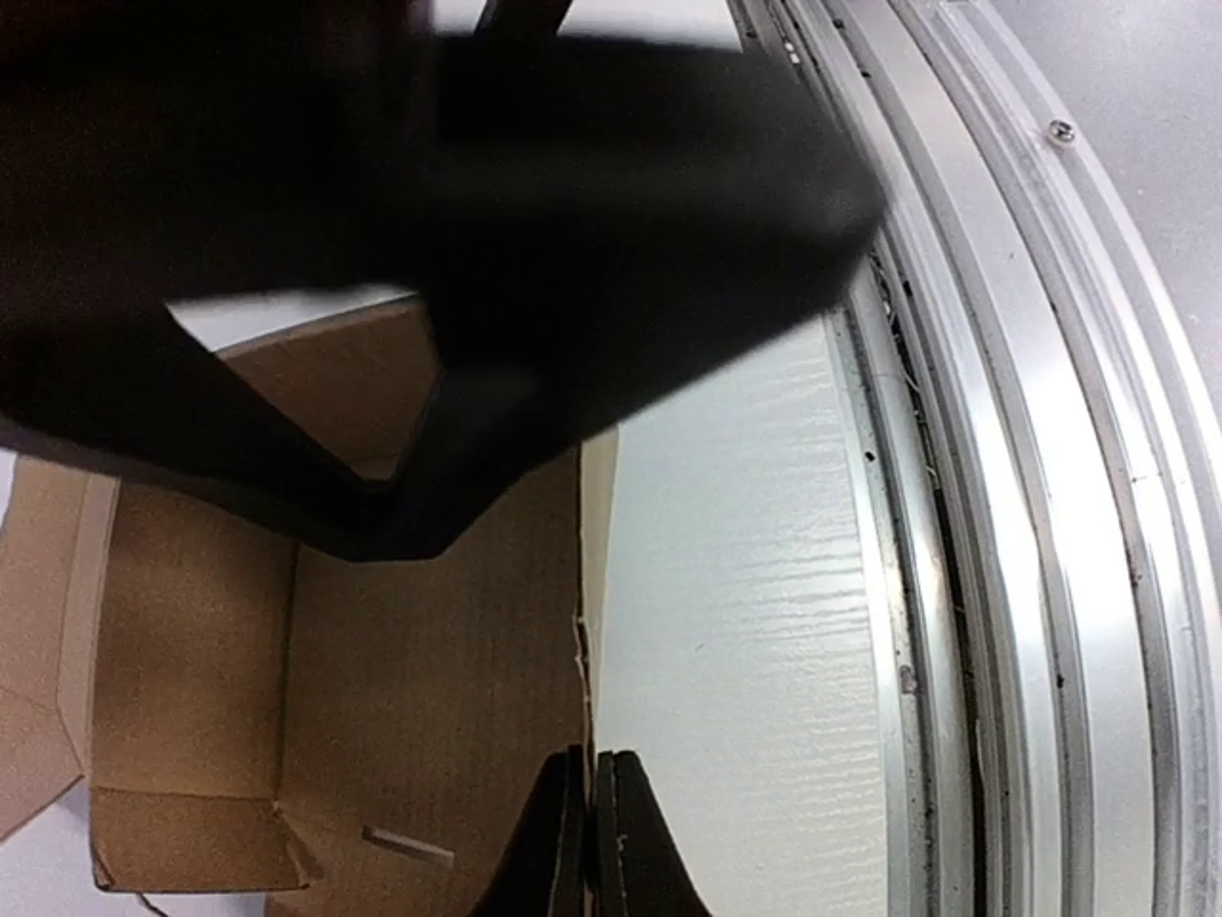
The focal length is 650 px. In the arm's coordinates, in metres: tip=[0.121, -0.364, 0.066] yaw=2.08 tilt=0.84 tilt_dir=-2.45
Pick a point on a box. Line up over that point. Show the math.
Box: at (319, 730)
Where the gripper would land: (641, 750)
Offset right in the image ≈ -0.086 m
Offset up in the image ≈ 0.000 m
Image right, in the arm's axes = (cos(yaw), sin(yaw)) = (cos(2.08), sin(2.08)) = (-0.487, 0.873)
Image up, in the arm's axes = (-sin(yaw), cos(yaw)) = (-0.873, -0.487)
Move = offset right × image right + offset up × image up = -0.086 × (-0.487, 0.873) + 0.000 × (-0.873, -0.487) = (0.042, -0.075) m
Target = tip + move = (0.121, -0.364) + (0.042, -0.075) = (0.163, -0.439) m
Length of the move = √(0.042² + (-0.075)²) = 0.086 m
Lined up already (within 0.02 m)? 0.086 ≥ 0.02, so no
